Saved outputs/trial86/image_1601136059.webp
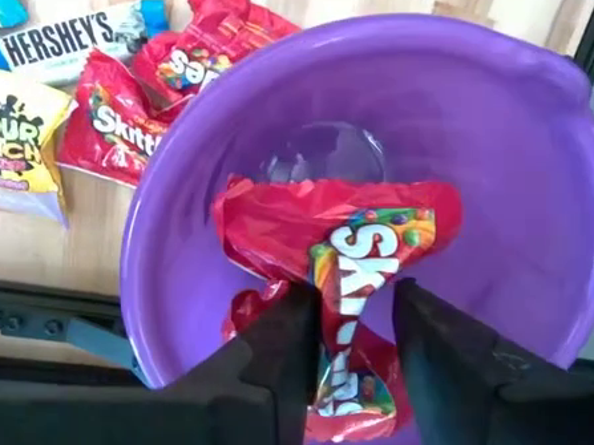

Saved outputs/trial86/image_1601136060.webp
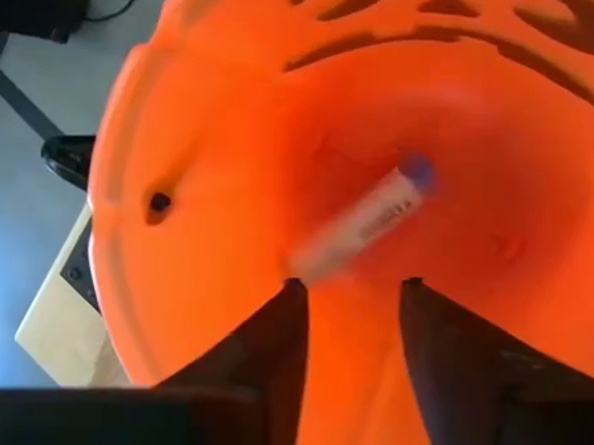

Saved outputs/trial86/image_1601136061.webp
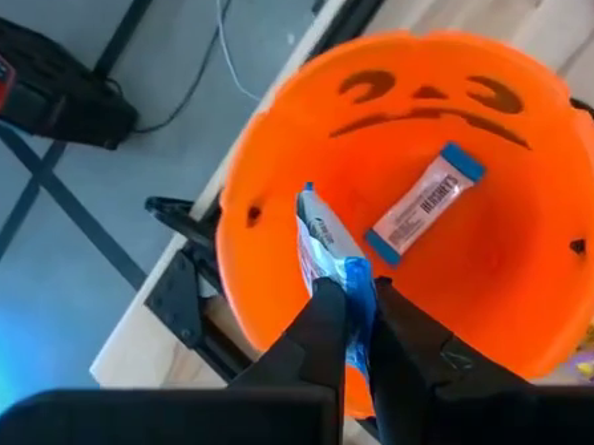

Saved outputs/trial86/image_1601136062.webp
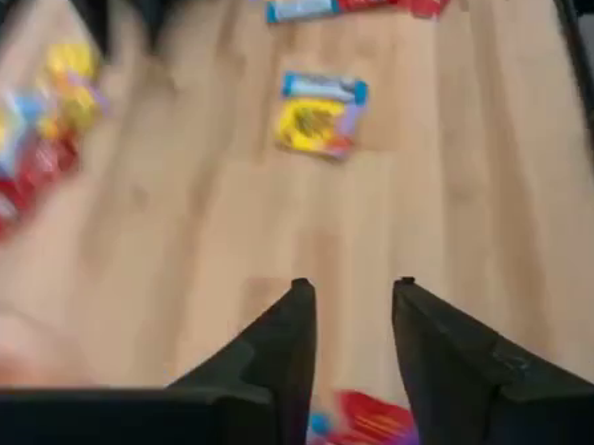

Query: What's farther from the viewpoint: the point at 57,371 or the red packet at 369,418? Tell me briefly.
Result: The point at 57,371 sits farther back.
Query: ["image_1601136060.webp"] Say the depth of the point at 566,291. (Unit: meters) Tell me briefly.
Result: About 0.168 m from the camera.
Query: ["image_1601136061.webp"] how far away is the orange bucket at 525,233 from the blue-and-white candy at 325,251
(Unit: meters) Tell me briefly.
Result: Around 0.205 m, point to point.
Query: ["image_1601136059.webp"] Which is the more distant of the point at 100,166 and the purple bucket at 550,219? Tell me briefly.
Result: That's the point at 100,166.
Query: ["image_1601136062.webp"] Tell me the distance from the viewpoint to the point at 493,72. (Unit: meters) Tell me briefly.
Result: Its depth is about 0.455 m.
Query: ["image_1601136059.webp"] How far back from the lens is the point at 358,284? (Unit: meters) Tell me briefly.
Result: 0.092 m or so.
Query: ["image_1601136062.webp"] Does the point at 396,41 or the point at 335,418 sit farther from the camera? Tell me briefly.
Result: The point at 396,41 is the more distant one.
